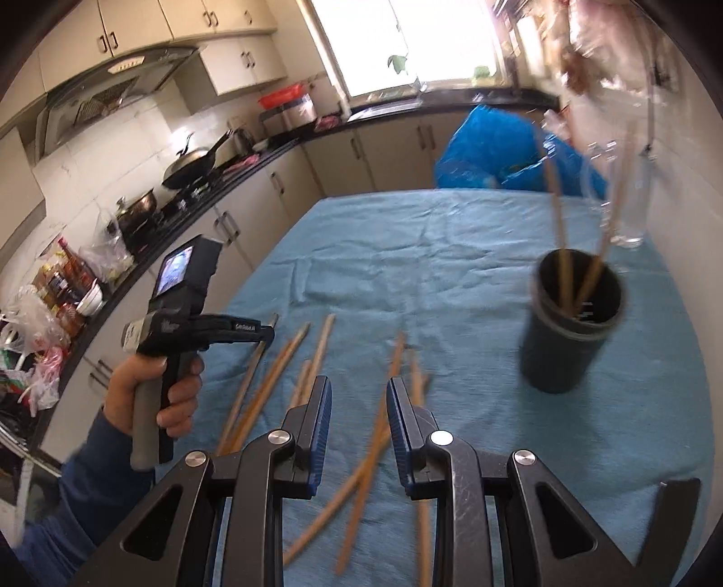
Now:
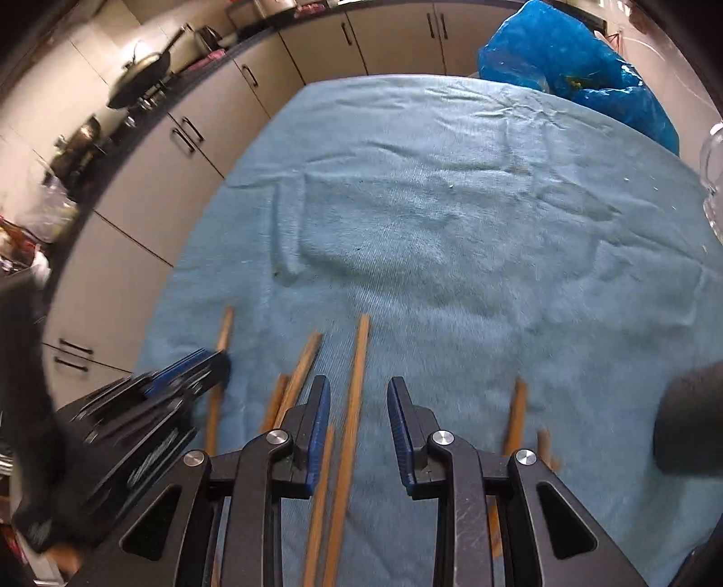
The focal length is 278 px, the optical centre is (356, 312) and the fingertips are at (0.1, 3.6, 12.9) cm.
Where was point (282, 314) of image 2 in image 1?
[292, 319]
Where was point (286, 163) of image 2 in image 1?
[301, 251]
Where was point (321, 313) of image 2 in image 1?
[310, 317]
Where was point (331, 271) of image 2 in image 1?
[318, 299]
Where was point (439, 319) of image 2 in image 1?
[365, 314]
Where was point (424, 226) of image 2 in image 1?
[365, 277]
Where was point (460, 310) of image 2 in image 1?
[376, 309]
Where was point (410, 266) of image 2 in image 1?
[355, 294]
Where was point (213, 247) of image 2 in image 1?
[255, 293]
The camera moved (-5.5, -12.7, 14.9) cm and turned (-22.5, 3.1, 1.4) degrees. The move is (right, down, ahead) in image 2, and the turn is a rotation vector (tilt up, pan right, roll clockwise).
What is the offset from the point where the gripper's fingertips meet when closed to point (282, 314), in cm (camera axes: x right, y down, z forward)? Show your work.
Same point in image 1: (292, 319)
Lens distortion: small
With the camera's turn undone = (292, 319) rotated by (22.5, -3.1, -1.4) degrees = (269, 206)
Parallax in y = 206 - 314 = -108 px
Pixels from centre = 206 - 312 = -106 px
Depth = (focal length × move down - pixels from centre × move ahead) / parallax = (278 × (-12.7) - (-106) × 14.9) / (-108) = (-3530.6 - (-1579.4)) / (-108) = -1951.2 / (-108) = 18.1 cm
Right of the camera = (x - centre x) × depth / focal length = (282 - 356) × 18.1 / 278 = -4.8 cm
Down from the camera = (y - centre y) × depth / focal length = (314 - 312) × 18.1 / 278 = 0.1 cm
From the fingertips = (right, down, depth) - fingertips = (-4.8, 0.1, 18.1) - (0.1, 3.6, 12.9) = (-4.9, -3.5, 5.2) cm
Between the fingers? no
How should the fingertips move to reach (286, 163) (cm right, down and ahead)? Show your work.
Same point in image 1: (301, 251)
Lens distortion: too large to triangulate
Depth ≈ 24.0 cm
Right of the camera ≈ -6.9 cm
Down from the camera ≈ -14.8 cm
From the fingertips = (right, down, depth) - fingertips = (-6.9, -14.8, 24.0) - (0.1, 3.6, 12.9) = (-7.0, -18.4, 11.1) cm
Between the fingers? no
